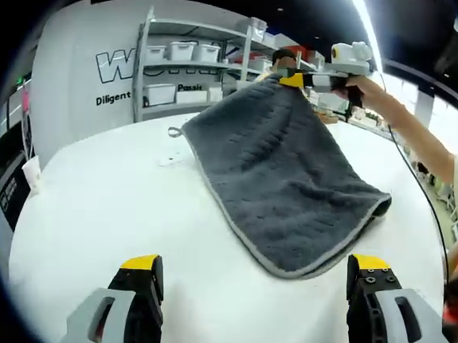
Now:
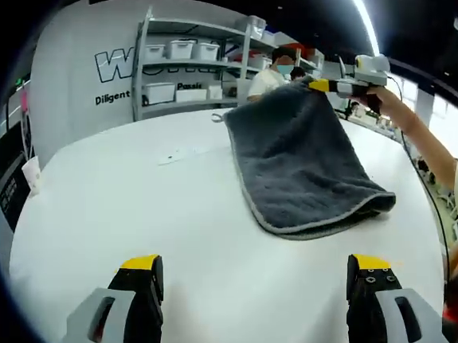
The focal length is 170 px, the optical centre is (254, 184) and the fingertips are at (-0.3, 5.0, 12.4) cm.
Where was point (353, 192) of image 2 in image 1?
[354, 204]
